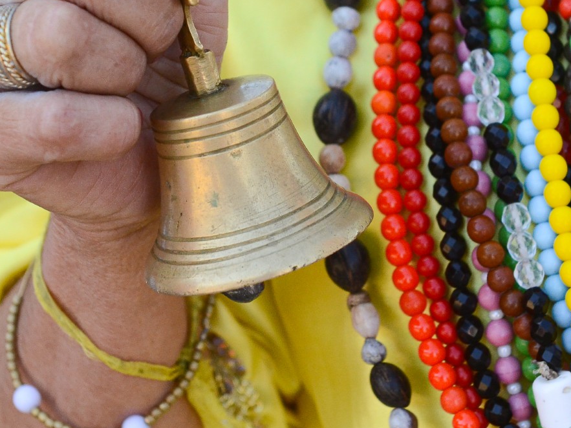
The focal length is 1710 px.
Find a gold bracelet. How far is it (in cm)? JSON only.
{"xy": [132, 421], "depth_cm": 53.2}
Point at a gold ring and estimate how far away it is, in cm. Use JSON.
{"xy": [3, 52], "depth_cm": 42.8}
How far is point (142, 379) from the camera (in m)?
0.53
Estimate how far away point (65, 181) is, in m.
0.46
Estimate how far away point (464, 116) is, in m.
0.53
